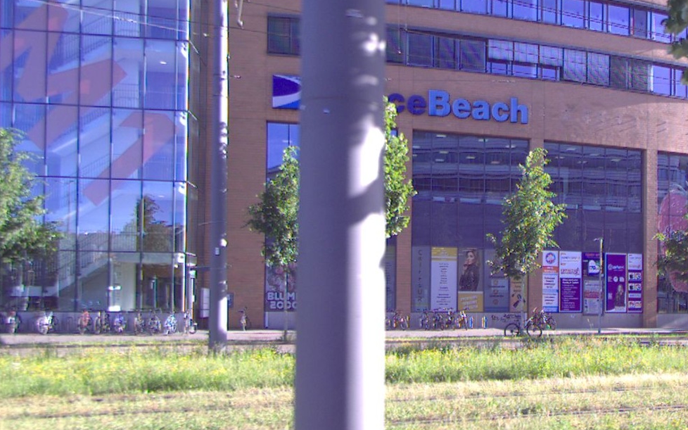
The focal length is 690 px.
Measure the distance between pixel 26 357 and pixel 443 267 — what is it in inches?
1022

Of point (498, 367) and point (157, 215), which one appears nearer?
point (498, 367)

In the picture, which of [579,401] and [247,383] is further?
[247,383]

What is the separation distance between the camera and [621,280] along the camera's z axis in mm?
39204

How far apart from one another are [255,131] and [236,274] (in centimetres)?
717

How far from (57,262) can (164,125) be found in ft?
26.4

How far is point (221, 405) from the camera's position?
32.5 feet

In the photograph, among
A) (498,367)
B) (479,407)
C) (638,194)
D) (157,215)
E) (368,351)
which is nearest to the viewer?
(368,351)

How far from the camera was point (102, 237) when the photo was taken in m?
35.7

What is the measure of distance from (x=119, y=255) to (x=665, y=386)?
1093 inches

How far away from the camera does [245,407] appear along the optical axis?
9.76m

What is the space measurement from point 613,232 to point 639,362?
27069 mm

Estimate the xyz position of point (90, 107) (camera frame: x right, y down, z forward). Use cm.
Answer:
(-1166, -475, 3627)

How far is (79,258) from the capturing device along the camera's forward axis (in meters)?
35.6

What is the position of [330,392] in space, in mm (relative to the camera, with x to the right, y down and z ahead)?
(-206, 2745, 11214)

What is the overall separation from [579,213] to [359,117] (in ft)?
127

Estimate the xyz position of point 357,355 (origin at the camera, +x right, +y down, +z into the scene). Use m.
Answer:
(0.06, 0.55, 2.81)

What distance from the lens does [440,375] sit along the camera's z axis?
518 inches

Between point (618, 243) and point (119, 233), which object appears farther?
point (618, 243)

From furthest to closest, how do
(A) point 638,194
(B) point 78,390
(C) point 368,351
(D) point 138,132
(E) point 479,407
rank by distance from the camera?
(A) point 638,194, (D) point 138,132, (B) point 78,390, (E) point 479,407, (C) point 368,351

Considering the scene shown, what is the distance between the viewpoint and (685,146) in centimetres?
4062

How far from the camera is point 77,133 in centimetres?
3524

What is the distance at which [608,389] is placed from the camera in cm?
1105
